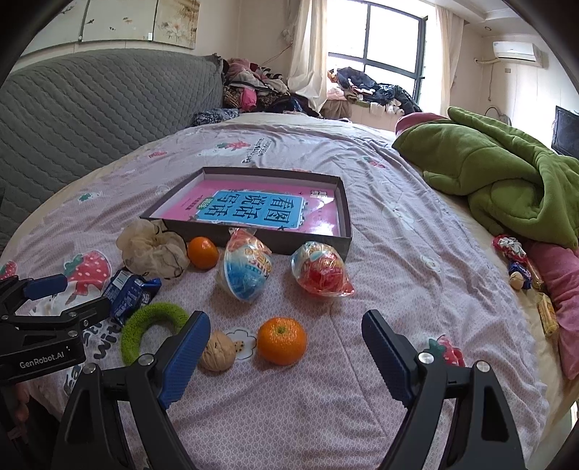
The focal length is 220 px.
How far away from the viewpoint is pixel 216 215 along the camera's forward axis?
33.6 centimetres

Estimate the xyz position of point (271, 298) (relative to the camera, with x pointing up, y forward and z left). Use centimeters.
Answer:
(-4.5, 21.4, 1.5)

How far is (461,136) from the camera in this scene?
0.445 meters

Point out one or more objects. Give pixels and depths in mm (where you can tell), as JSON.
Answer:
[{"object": "shallow dark box", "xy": [291, 240], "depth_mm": 259}, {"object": "green blanket", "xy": [499, 170]}, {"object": "pink booklet", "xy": [253, 210], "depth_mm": 351}, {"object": "walnut", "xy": [219, 350], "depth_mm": 153}, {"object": "blue-wrapped toy egg", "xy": [246, 271], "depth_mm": 187}, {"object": "red-wrapped toy egg", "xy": [320, 269], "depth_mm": 194}]

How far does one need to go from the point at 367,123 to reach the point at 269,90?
1376mm

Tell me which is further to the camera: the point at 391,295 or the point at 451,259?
the point at 451,259

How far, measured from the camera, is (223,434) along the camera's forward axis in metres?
0.115

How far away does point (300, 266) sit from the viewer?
0.684 ft

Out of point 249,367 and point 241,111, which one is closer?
point 249,367

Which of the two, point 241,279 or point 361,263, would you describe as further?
point 361,263

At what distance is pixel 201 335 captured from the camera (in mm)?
102

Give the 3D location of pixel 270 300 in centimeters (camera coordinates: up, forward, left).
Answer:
(-4.6, 21.3, 1.7)

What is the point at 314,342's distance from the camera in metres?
0.184

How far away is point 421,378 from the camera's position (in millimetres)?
60

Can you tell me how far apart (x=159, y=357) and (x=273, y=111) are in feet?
6.810

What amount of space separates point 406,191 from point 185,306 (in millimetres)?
522

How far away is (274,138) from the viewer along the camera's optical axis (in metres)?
0.730

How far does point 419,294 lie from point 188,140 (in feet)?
2.859
